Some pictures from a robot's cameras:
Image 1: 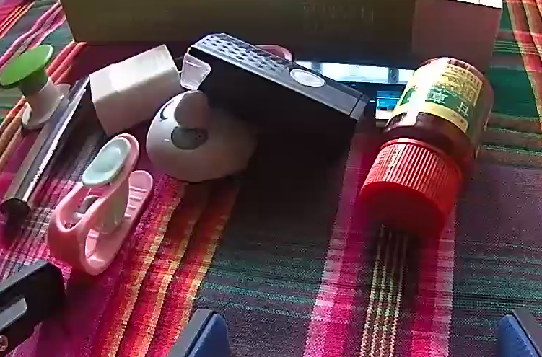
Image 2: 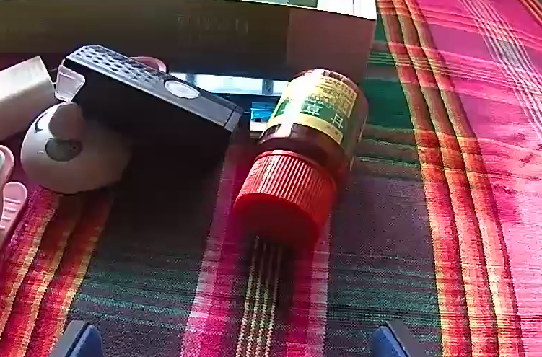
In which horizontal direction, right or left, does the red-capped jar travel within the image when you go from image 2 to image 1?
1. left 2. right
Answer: 2
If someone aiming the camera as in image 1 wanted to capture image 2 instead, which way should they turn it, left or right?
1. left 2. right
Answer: 2
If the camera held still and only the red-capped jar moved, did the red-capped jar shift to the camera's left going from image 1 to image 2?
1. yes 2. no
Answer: 1
